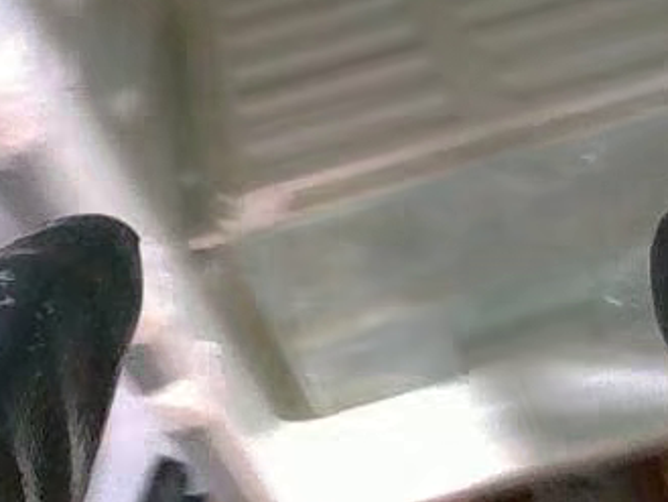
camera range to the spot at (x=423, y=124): 46.6cm
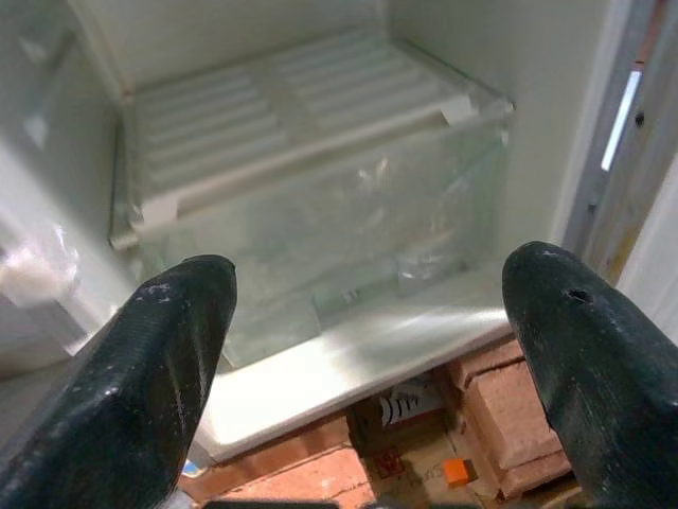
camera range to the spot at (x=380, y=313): 53.3cm
